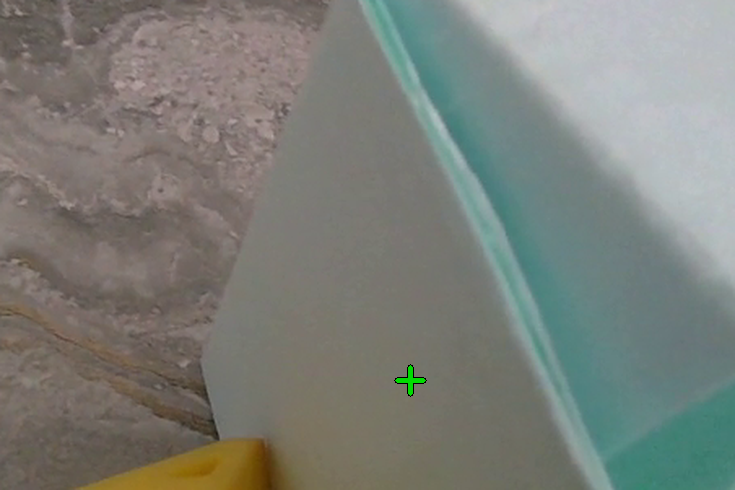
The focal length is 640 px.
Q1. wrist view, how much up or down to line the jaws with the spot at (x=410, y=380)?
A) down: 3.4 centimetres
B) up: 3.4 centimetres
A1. B

